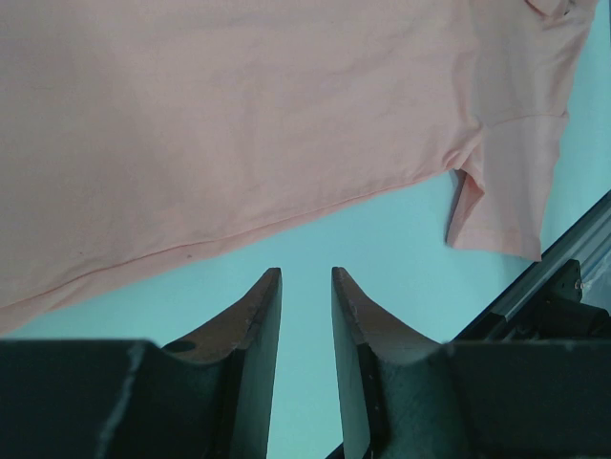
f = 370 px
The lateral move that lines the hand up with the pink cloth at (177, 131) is 7.4 centimeters left.
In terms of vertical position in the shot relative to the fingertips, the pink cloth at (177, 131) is further up.
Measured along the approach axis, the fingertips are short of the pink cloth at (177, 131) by 10.2 centimeters.
